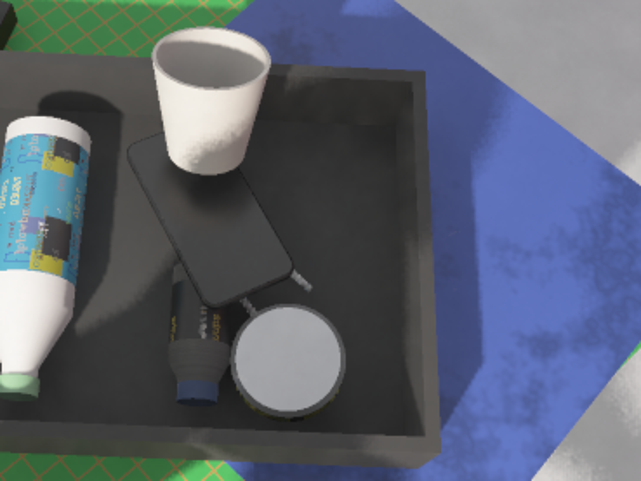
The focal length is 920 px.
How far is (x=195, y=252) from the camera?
0.677 meters

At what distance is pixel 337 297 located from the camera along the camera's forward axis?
0.735 metres

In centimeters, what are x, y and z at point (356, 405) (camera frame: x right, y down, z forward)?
(2.8, 12.6, 70.4)

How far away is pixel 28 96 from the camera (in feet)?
2.457

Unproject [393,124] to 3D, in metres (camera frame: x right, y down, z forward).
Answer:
(0.062, -0.100, 0.796)

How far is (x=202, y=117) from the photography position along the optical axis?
25.23 inches

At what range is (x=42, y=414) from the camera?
674 mm

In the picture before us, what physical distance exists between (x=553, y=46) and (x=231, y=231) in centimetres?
122.2

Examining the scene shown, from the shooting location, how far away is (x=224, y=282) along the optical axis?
0.670 m

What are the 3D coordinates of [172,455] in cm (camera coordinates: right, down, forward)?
(-10.8, 15.7, 66.1)

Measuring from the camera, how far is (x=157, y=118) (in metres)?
0.778

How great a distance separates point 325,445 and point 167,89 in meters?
0.268

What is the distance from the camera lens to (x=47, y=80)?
727 millimetres

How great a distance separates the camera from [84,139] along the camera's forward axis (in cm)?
71.2
